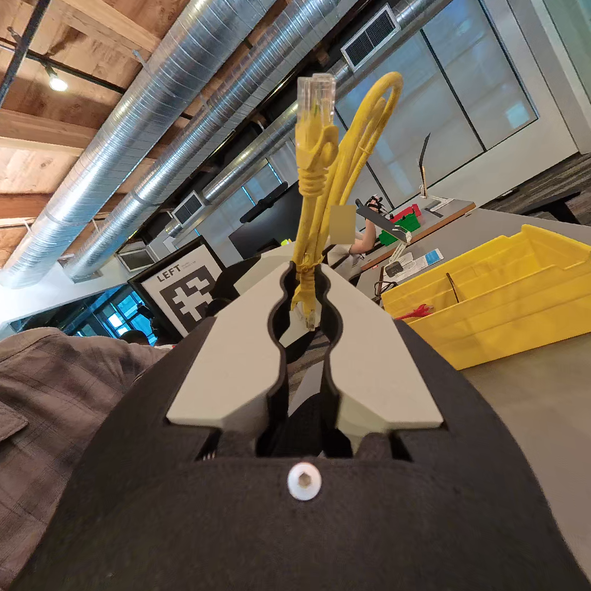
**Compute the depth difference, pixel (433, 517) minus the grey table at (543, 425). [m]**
-0.22 m

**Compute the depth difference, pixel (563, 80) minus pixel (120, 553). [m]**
3.34 m

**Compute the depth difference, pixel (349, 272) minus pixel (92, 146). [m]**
-0.49 m

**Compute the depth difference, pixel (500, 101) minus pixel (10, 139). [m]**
1.47 m

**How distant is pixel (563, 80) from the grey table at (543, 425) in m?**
5.33 m

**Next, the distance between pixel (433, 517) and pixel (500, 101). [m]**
5.68 m

